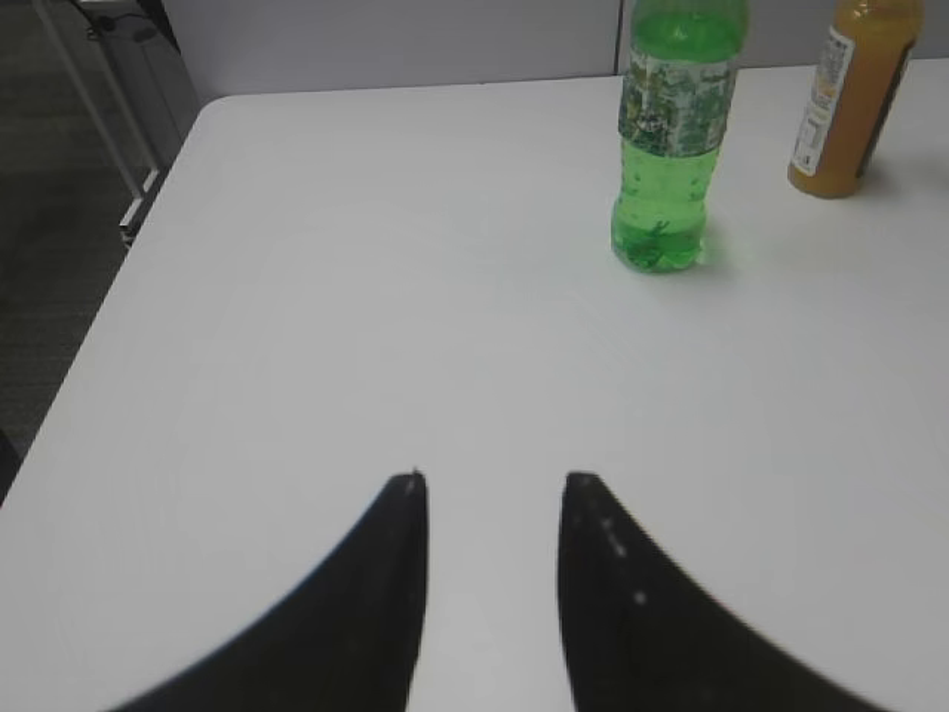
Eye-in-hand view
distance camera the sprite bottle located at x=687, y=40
Roughly 36.3 cm.

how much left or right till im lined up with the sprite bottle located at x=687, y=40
My estimate is 9.9 cm to the right.

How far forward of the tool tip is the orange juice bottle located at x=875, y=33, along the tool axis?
36.6 cm from the fingertips.

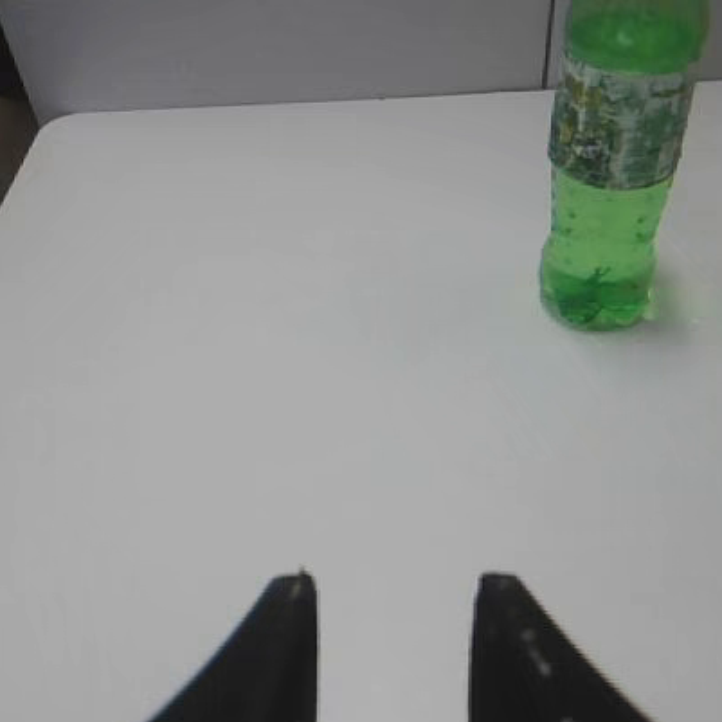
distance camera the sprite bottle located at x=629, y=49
Roughly 36.1 cm.

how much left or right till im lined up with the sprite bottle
My estimate is 9.9 cm to the right.

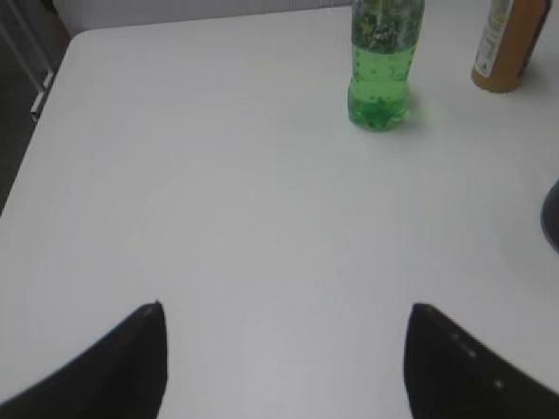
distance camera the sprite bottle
Roughly 36.0 cm.

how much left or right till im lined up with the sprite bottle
My estimate is 8.0 cm to the right.

